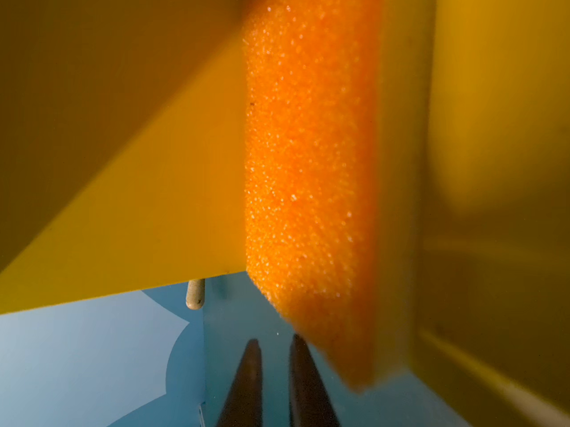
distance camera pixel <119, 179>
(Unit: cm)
Around 10.2 centimeters.
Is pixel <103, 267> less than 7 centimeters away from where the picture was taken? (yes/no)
No.
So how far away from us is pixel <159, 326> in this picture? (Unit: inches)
Around 21.1 inches.
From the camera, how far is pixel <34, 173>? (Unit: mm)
Around 91 millimeters.
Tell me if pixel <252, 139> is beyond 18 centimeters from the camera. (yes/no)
No.
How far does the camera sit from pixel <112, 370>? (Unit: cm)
Around 52.1 centimeters.
